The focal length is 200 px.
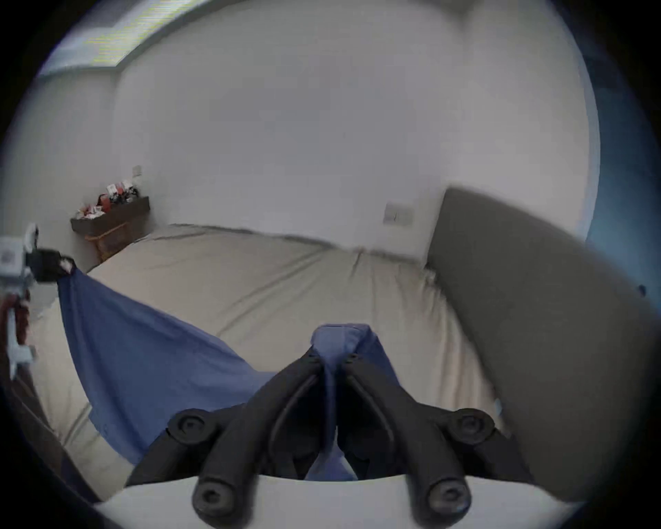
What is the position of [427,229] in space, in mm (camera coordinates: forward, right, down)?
(1112, 607, -224)

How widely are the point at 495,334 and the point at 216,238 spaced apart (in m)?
1.46

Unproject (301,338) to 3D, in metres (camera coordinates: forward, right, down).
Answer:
(0.560, -0.087, 0.220)

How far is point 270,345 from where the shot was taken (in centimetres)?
51.7

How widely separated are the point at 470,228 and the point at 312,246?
858 millimetres

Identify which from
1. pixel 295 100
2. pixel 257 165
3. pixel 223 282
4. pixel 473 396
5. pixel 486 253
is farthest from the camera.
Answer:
pixel 257 165

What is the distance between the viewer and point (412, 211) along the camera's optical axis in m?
1.08

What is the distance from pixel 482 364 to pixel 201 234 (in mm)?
1616

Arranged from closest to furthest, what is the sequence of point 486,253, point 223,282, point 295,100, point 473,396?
point 473,396, point 486,253, point 223,282, point 295,100

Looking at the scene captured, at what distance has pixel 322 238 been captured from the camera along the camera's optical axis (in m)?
1.21

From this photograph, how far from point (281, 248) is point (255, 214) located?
320 mm

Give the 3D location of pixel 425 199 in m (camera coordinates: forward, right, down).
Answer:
(1.032, 0.563, -0.390)

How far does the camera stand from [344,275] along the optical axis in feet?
3.03

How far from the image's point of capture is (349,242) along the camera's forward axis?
121.0 centimetres

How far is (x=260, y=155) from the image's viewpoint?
39.25 inches

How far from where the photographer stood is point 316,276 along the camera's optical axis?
0.87 meters

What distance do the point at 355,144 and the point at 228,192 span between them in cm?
84.8

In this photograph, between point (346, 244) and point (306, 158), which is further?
point (346, 244)

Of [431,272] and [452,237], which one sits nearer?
[452,237]

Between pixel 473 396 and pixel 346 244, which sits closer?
pixel 473 396

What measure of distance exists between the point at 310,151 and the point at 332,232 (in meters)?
0.51

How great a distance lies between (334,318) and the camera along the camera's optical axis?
2.152 ft

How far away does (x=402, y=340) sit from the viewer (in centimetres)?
59.4
